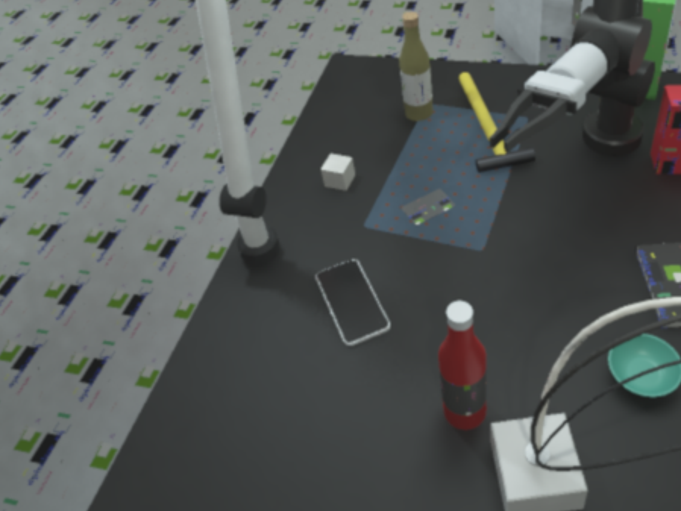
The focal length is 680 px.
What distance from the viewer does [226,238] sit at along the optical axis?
7.399 ft

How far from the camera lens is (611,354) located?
0.96 meters

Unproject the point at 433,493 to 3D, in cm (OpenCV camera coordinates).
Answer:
(12.0, 30.3, 90.6)

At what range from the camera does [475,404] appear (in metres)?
0.91

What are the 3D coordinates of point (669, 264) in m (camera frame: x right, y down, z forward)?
(0.521, 0.015, 1.051)

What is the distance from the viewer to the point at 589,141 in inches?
49.49

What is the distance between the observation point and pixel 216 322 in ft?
3.75

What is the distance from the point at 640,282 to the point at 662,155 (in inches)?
10.42

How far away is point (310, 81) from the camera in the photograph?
2.78 meters

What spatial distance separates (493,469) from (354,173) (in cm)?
61.9

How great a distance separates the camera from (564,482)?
32.54 inches

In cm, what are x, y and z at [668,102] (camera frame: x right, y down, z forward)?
(55.8, -25.9, 110.2)

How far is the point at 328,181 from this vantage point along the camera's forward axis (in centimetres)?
129.7

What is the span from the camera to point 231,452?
99.1 centimetres
